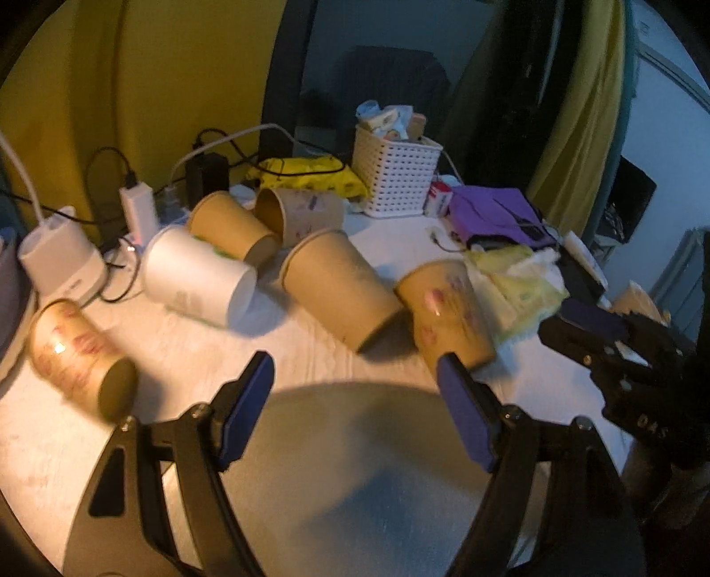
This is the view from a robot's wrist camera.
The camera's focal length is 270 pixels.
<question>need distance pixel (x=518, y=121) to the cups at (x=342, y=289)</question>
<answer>Approx. 36.5 inches</answer>
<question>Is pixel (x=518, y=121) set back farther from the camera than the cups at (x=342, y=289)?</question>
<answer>Yes</answer>
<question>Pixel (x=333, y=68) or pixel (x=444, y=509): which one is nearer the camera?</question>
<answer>Pixel (x=444, y=509)</answer>
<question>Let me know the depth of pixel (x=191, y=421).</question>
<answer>Approx. 2.6 inches</answer>
